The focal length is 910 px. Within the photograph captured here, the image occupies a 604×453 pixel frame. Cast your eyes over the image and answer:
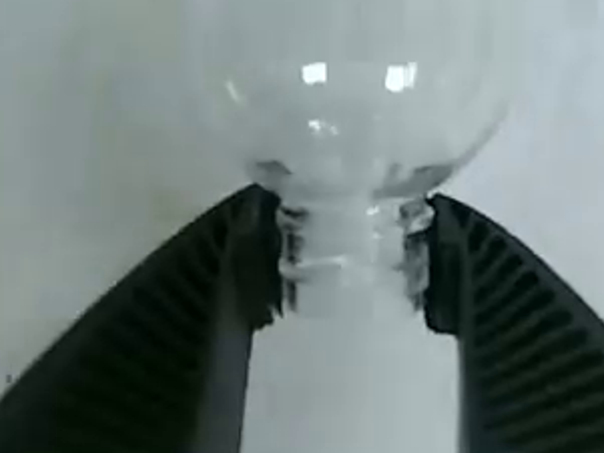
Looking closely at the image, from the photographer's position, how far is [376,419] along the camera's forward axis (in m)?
0.15

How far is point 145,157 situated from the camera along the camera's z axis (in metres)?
0.14

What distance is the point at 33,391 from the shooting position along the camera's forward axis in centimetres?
10.5

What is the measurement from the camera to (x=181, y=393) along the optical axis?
104 mm

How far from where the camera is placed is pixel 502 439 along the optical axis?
98 millimetres

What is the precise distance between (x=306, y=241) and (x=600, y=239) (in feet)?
0.16

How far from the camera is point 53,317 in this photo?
149 millimetres

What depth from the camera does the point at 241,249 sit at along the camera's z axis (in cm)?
13.1

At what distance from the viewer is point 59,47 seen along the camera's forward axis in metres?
0.14

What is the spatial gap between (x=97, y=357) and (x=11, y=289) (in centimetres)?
4.3

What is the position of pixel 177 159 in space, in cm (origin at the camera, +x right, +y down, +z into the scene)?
(-2.0, -1.1, 14.5)

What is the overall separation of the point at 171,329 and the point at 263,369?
3.8cm

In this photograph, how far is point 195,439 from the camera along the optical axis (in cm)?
9.8

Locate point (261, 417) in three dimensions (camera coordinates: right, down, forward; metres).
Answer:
(-0.006, 0.030, 0.151)

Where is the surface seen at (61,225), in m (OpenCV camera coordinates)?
(-0.037, 0.000, 0.145)

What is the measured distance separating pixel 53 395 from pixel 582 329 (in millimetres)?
62

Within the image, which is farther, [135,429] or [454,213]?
[454,213]

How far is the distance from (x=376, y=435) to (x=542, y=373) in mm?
51
